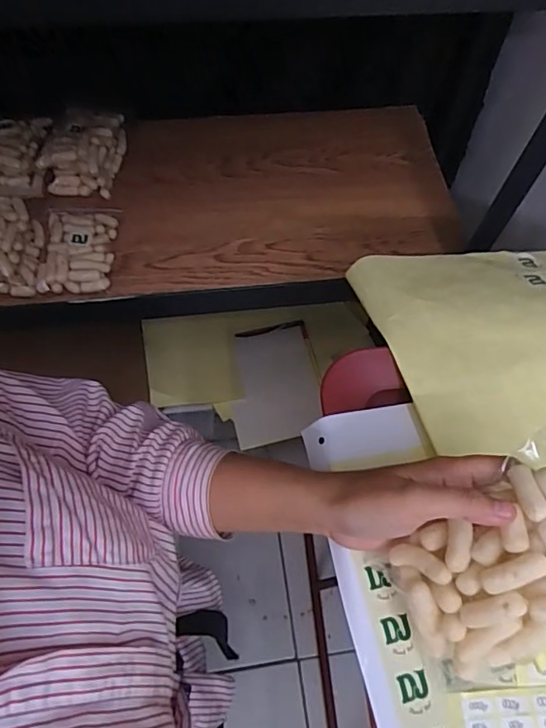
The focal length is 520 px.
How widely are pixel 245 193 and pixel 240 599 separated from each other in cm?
68.7

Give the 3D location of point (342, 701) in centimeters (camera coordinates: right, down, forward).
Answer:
(11.5, 55.9, 86.3)

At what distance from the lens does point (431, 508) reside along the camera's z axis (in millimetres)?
268

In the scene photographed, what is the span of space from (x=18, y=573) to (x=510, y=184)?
555mm

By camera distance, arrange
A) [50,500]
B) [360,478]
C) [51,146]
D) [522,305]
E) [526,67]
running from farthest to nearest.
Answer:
[526,67] → [51,146] → [522,305] → [360,478] → [50,500]

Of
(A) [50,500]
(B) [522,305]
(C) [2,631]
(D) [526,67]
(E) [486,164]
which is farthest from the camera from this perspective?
(E) [486,164]

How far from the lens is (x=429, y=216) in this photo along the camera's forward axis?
0.70 m

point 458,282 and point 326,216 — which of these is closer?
point 458,282

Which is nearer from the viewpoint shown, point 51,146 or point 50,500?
point 50,500

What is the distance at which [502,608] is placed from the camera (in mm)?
260

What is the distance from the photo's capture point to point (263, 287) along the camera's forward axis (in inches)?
25.31

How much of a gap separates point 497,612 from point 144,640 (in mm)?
187

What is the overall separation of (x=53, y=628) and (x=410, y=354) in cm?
28.1

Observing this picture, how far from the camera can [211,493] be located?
1.115 feet

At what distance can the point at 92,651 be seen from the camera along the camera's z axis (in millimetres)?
251

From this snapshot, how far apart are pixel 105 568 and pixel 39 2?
1.161 feet

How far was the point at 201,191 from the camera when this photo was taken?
70.4 cm

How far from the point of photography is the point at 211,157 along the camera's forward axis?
0.72m

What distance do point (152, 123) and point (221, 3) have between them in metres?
0.44

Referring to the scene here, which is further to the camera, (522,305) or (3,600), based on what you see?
(522,305)

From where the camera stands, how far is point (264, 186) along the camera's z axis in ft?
2.33

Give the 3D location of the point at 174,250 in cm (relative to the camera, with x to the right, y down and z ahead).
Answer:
(-12.2, -14.1, 65.4)

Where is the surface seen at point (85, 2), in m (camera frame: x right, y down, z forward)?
(-0.121, -0.233, 0.341)
